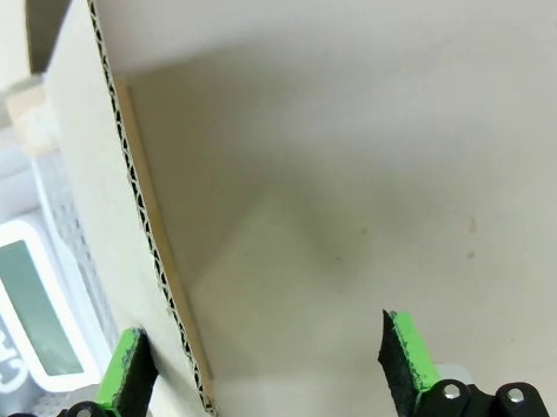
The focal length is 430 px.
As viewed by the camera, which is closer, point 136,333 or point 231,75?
point 136,333

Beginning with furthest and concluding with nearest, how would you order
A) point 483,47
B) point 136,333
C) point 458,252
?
point 458,252
point 483,47
point 136,333

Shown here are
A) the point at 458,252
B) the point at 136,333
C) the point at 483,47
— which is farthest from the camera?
the point at 458,252

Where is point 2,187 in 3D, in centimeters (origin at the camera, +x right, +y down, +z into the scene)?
(-22.0, -1.9, 29.5)

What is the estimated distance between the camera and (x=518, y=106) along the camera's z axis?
25.8cm

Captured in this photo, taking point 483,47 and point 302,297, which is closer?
point 483,47

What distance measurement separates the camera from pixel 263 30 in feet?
0.862

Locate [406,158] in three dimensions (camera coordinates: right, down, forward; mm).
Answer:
(85, -34, 275)

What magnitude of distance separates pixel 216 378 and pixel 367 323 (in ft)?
0.432

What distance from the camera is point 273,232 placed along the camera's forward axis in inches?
11.63

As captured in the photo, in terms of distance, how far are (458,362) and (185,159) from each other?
261 mm

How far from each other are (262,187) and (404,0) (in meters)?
0.158

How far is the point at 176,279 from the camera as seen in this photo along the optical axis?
0.306 m

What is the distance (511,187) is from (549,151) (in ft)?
0.133

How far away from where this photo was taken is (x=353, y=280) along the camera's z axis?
0.981 feet

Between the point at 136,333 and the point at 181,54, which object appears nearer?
the point at 136,333

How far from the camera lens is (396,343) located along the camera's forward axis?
0.124m

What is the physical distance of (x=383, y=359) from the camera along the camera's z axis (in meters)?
0.136

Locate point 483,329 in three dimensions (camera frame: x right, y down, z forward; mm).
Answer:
(161, 91, 300)

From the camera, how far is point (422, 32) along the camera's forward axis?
254mm

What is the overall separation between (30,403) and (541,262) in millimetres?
450

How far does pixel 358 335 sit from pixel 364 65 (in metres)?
0.192

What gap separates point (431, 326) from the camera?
303 millimetres
